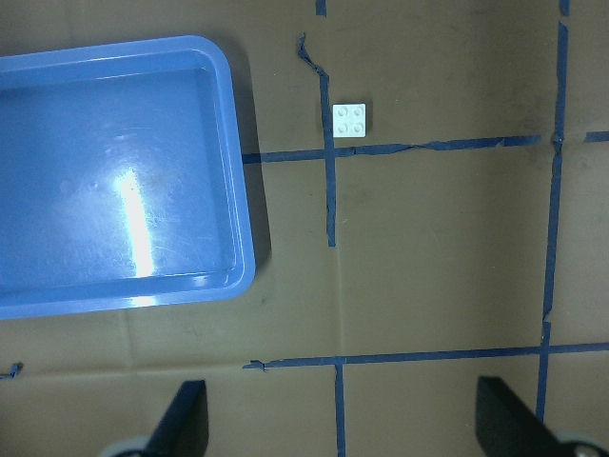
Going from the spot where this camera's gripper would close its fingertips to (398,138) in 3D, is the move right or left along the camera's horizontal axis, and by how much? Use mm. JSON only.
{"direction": "right", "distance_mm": 81}

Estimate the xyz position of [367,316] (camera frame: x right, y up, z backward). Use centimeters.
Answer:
(6.6, -10.4, -50.2)

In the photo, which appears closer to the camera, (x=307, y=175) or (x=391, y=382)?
(x=307, y=175)

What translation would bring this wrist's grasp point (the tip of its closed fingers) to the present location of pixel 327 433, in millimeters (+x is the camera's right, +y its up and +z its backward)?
(11, -194, -376)

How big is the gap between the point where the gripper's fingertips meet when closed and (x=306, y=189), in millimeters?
328

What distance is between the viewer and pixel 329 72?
1.463 ft

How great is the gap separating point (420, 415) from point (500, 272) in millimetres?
197

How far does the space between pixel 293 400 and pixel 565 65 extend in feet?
1.546

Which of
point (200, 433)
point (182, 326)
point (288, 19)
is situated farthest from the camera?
point (182, 326)

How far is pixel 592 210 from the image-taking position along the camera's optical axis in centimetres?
47.2

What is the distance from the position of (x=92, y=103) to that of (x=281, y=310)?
0.299 m

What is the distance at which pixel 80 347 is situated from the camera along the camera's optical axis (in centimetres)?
51.7

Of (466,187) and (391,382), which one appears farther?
(391,382)

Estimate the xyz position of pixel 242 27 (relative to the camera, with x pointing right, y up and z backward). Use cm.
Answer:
(-6.8, 19.8, -43.8)

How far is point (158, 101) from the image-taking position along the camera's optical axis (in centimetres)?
45.3

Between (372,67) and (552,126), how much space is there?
0.644ft

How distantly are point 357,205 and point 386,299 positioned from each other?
114 mm

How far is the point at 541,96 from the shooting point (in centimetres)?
44.8

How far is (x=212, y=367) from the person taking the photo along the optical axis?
0.520 metres

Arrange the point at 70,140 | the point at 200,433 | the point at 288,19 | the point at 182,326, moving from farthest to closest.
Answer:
the point at 182,326
the point at 70,140
the point at 288,19
the point at 200,433

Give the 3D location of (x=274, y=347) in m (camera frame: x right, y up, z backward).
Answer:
(-0.042, -0.142, -0.512)

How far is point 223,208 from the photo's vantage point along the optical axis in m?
0.476

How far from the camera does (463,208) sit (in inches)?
18.65

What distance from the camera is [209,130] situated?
0.459 meters

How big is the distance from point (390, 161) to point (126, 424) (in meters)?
0.447

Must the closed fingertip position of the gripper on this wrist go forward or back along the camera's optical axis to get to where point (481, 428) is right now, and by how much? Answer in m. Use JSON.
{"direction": "back", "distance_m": 0.019}

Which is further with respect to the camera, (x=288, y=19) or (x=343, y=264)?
(x=343, y=264)
